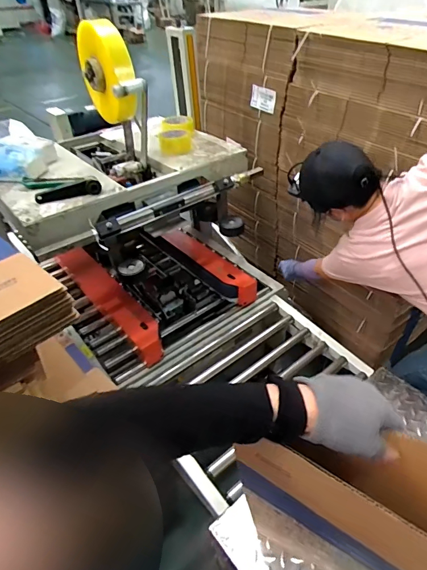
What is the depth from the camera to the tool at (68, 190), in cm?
99.5
